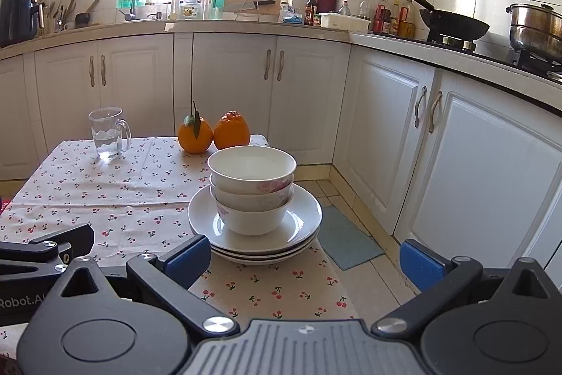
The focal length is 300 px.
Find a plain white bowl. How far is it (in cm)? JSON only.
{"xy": [247, 224], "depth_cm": 34.8}
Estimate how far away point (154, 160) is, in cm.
56.2
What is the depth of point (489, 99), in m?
0.661
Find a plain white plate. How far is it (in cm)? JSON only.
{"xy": [301, 220], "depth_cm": 40.2}
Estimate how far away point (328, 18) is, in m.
1.297
